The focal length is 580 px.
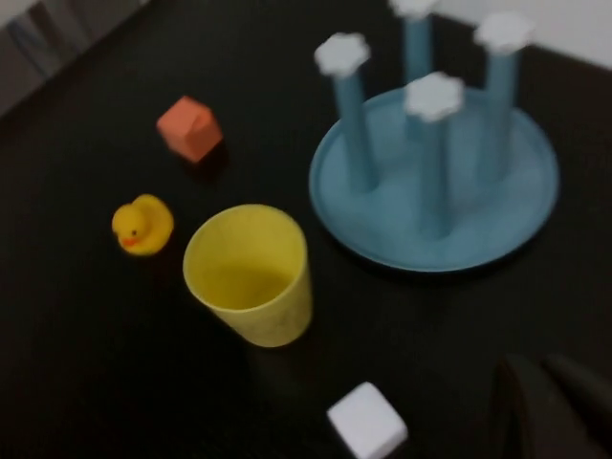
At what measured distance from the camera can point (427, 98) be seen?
35.1 cm

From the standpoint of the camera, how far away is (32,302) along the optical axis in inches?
18.83

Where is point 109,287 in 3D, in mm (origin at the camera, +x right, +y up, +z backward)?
(-154, -42, -472)

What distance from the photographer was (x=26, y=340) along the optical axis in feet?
1.507

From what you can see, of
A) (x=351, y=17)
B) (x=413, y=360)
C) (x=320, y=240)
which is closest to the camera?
(x=413, y=360)

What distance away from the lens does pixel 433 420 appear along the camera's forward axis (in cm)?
37.3

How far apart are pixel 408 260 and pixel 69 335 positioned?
10.60 inches

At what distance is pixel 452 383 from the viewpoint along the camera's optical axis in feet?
1.259

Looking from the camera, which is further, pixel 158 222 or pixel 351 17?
pixel 351 17

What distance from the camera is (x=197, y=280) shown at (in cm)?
37.4

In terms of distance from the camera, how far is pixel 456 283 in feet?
1.388

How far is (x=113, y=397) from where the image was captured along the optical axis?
42.0 cm

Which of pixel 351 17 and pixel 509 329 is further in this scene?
pixel 351 17

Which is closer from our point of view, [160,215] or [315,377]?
[315,377]

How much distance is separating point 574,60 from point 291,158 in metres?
0.269

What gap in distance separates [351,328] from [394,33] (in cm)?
32.2

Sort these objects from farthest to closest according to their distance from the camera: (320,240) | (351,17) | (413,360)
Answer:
(351,17), (320,240), (413,360)

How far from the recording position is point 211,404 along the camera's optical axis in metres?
0.403

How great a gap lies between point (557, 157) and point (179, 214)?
1.041ft

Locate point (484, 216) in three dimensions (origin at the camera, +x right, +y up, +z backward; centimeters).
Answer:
(14.2, 1.5, -44.5)

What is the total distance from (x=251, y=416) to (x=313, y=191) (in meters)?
0.185

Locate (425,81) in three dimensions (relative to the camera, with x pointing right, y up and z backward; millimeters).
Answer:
(78, 96, -359)

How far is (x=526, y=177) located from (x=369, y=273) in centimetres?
14.7
